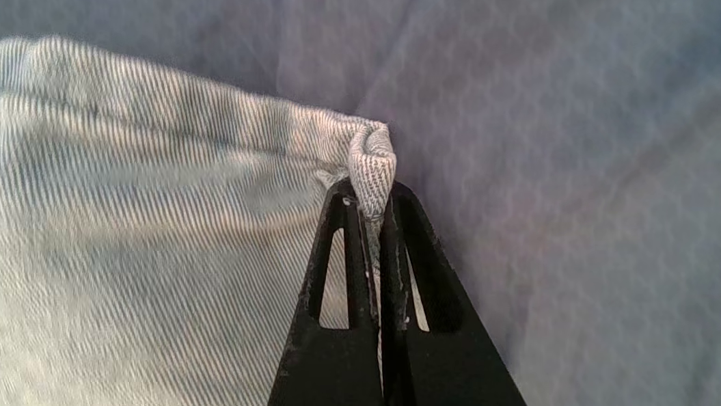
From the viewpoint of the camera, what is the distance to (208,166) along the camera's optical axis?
0.12 meters

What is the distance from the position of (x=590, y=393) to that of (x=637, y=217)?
6.0cm

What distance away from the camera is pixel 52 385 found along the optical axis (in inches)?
5.32

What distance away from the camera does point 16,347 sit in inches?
5.19

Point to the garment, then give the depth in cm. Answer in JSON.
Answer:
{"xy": [98, 217], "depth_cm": 11.5}

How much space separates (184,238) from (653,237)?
0.436 ft

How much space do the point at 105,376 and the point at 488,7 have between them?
0.16 m

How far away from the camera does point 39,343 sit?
0.426ft

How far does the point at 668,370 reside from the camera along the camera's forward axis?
0.457 ft

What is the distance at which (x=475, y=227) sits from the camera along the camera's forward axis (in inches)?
5.47

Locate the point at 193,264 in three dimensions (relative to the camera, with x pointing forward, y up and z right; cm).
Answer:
(12.5, -1.8, -4.8)

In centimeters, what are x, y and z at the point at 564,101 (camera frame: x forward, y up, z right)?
(12.4, 2.8, 5.6)

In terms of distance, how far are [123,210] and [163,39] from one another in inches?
2.31

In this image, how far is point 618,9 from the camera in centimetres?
11.6

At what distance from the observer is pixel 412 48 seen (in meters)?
0.13
